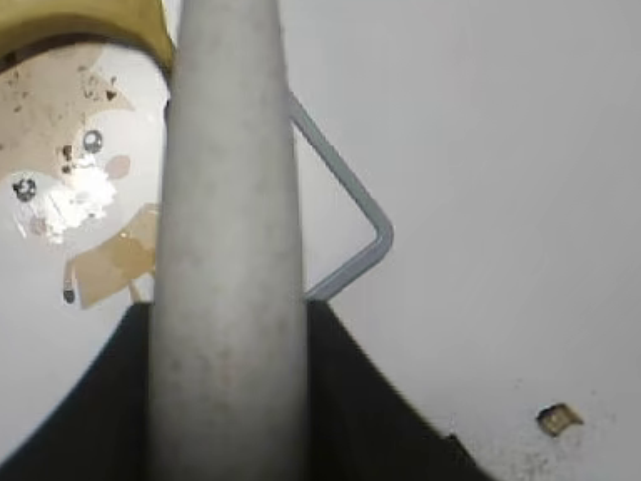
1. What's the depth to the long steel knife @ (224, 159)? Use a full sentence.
The z-distance from the camera to the long steel knife @ (224, 159) is 100 mm.
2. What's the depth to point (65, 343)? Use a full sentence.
The z-distance from the camera to point (65, 343) is 380 mm.
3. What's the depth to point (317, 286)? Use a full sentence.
The z-distance from the camera to point (317, 286) is 391 mm.
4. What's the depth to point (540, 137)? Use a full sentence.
The z-distance from the camera to point (540, 137) is 410 mm.
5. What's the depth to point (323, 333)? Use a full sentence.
The z-distance from the camera to point (323, 333) is 106 mm.
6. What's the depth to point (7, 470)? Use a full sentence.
The z-distance from the camera to point (7, 470) is 76 mm.
